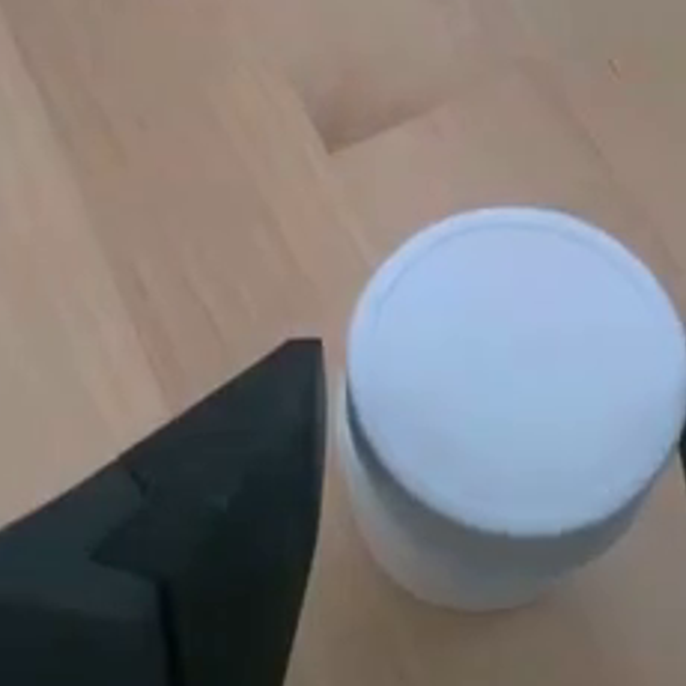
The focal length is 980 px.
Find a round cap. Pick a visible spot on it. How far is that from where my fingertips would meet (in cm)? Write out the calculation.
Where the fingertips would meet: at (510, 407), depth ≈ 10.9 cm
Round cap: at (520, 341), depth ≈ 10.2 cm
Forward = object depth - fingertip depth = 10.2 - 10.9 = -0.7 cm
Right of the fingertips ≈ 0.0 cm
Down from the fingertips ≈ -0.8 cm
Distance = sqrt(forward^2 + right^2 + down^2) = sqrt((-0.7)^2 + 0.0^2 + (-0.8)^2) = 1.1 cm
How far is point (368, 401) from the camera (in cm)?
9.9
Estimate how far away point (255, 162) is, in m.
0.193
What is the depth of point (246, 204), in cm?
18.8
